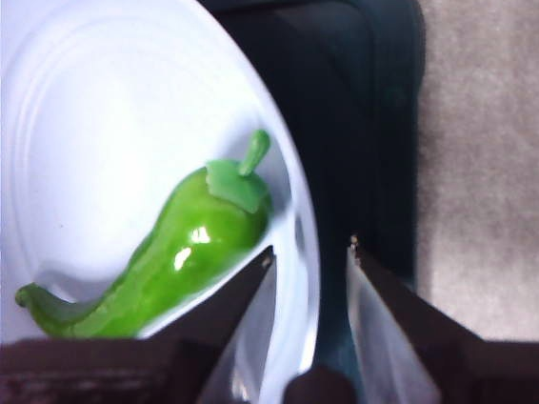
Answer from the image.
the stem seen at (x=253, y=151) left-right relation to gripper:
left
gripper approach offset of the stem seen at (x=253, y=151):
0.009 m
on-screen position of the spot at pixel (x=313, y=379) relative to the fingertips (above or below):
below
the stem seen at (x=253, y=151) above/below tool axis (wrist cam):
0.031 m up
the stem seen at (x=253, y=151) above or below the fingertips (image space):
above
